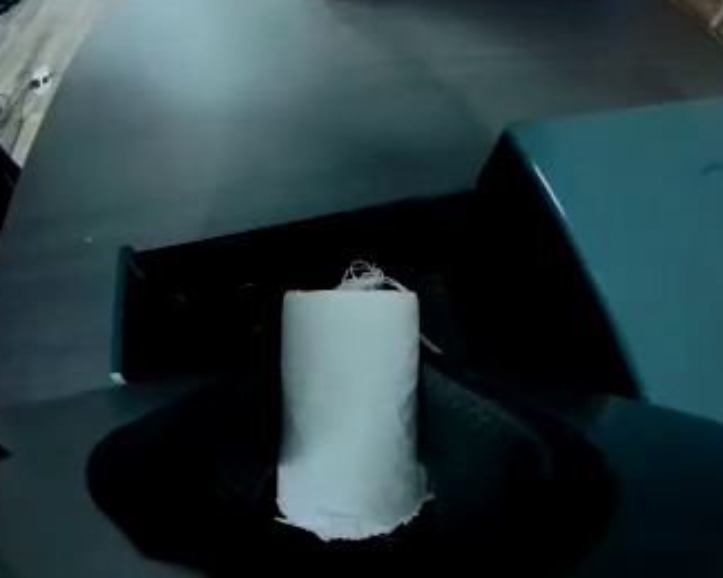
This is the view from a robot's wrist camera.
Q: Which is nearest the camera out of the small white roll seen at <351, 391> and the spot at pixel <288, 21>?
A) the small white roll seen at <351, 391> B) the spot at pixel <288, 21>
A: A
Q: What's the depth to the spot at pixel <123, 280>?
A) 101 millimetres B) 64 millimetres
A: A
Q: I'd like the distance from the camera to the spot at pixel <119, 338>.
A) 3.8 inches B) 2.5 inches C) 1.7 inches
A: A
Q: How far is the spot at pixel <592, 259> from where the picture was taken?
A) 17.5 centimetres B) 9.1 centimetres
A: B
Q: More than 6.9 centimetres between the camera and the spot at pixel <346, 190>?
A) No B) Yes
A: B
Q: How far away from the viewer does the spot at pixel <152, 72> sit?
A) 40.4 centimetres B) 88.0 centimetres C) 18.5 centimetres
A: C
